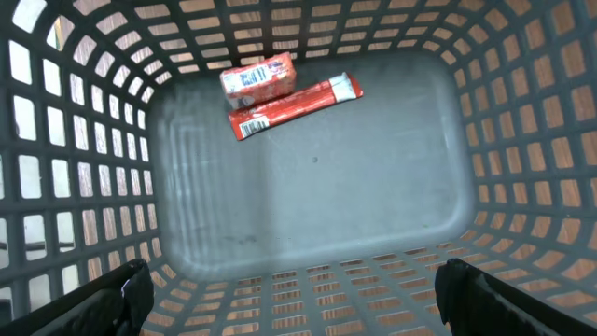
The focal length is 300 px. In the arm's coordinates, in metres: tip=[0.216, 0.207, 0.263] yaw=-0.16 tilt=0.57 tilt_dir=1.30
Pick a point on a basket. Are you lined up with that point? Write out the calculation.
Basket: pixel (295, 227)
Going straight down, the gripper lands at: (281, 223)
Offset right in the picture ≈ 0.015 m
Offset up in the picture ≈ -0.005 m
Picture right, in the arm's axes = (cos(yaw), sin(yaw)) = (cos(-0.16), sin(-0.16)) = (0.987, -0.159)
Picture up, in the arm's axes = (-sin(yaw), cos(yaw)) = (0.159, 0.987)
Move = offset right · picture right + offset up · picture up = 0.015 · (0.987, -0.159) + (-0.005) · (0.159, 0.987) = (0.014, -0.007) m
New position = tip + move = (0.216, 0.207) + (0.014, -0.007) = (0.230, 0.200) m
Length of the move = √(0.014² + (-0.007)²) = 0.016 m
Lined up (within 0.02 m)? 0.016 < 0.02, so yes
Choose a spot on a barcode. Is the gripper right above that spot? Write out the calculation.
Barcode: pixel (254, 125)
Going straight down, the gripper lands at: (281, 223)
Offset right in the picture ≈ -0.034 m
Offset up in the picture ≈ 0.108 m
Picture right, in the arm's axes = (cos(yaw), sin(yaw)) = (cos(-0.16), sin(-0.16)) = (0.987, -0.159)
Picture up, in the arm's axes = (-sin(yaw), cos(yaw)) = (0.159, 0.987)
Move = offset right · picture right + offset up · picture up = -0.034 · (0.987, -0.159) + 0.108 · (0.159, 0.987) = (-0.016, 0.112) m
New position = tip + move = (0.216, 0.207) + (-0.016, 0.112) = (0.200, 0.319) m
Length of the move = √((-0.016)² + 0.112²) = 0.113 m
Lined up (within 0.02 m)? 0.113 ≥ 0.02, so no
